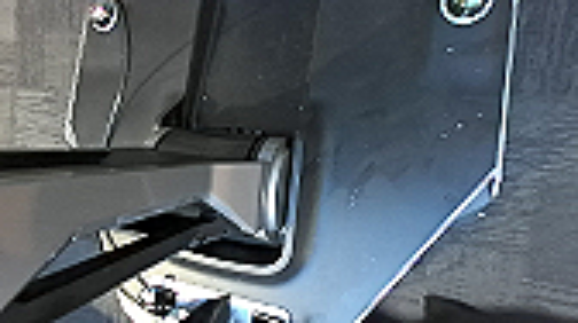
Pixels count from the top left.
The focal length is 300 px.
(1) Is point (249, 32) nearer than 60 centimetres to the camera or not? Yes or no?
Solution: yes
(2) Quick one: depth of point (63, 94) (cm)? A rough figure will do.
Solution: 89 centimetres
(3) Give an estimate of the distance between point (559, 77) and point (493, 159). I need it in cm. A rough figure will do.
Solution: 38 centimetres
